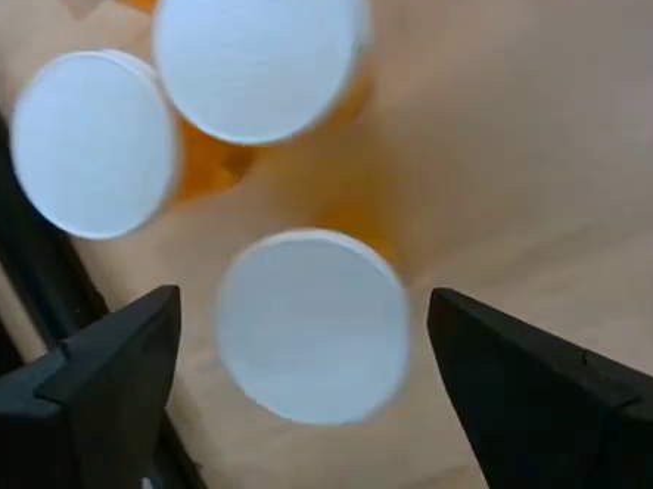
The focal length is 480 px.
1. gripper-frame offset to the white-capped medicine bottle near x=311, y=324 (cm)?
left: 0.1 centimetres; down: 0.1 centimetres; back: 0.5 centimetres
